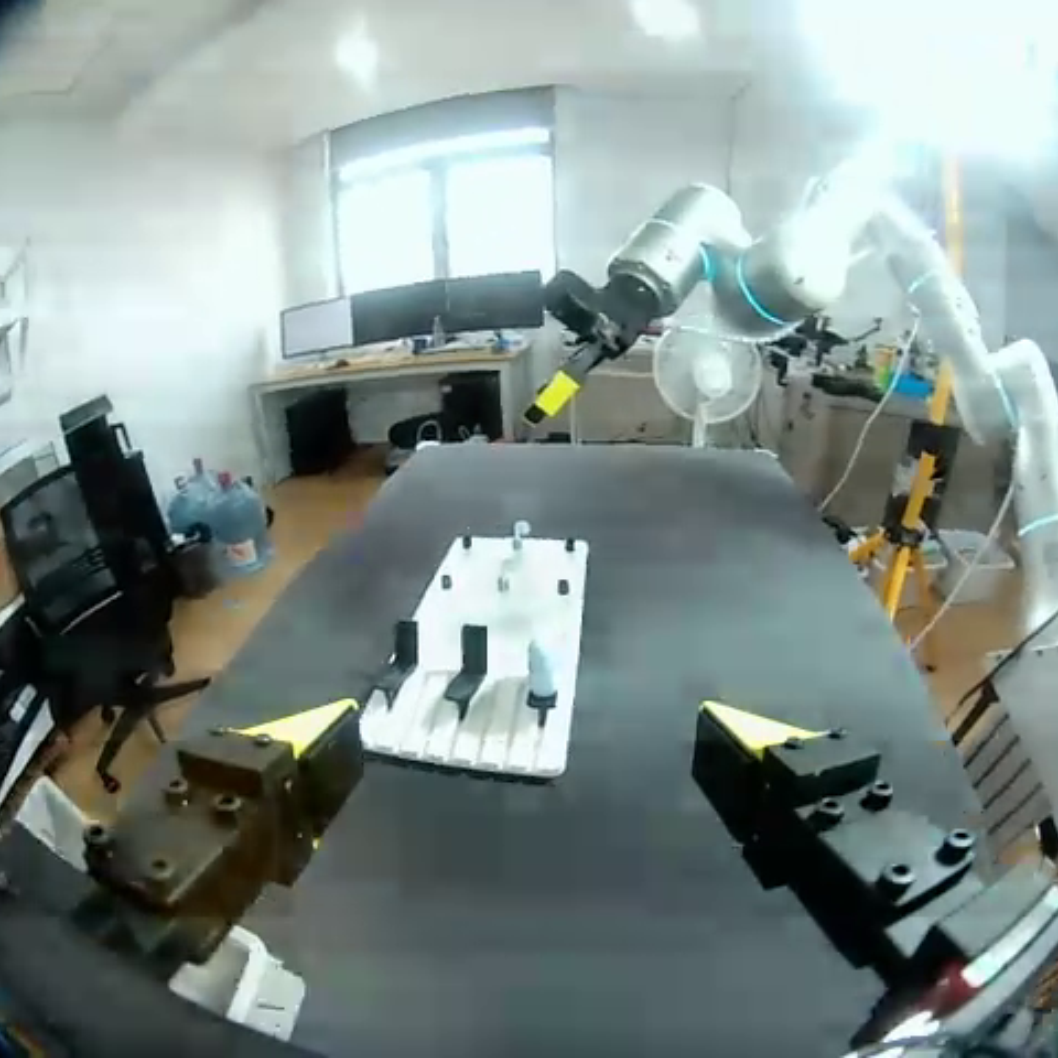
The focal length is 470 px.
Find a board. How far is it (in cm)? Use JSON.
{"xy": [501, 600], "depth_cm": 44.8}
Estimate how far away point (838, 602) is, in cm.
41.0
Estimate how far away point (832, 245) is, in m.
0.312
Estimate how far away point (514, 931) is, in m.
0.189
